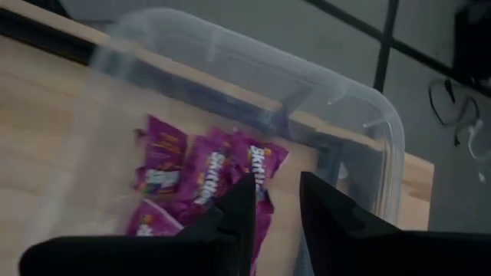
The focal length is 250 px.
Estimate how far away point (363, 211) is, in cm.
6.8
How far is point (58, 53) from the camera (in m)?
0.243
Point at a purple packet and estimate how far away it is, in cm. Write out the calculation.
Pixel: (166, 140)
Opposite edges: (153, 193), (168, 125)
Size in pixels = sqrt((168 - 153)**2 + (193 - 125)**2) = 70 px
True size ~ 6.0 cm
Depth = focal length * true size / size in pixels = 250 * 6.0 / 70 = 21.4 cm
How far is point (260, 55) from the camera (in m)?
0.146
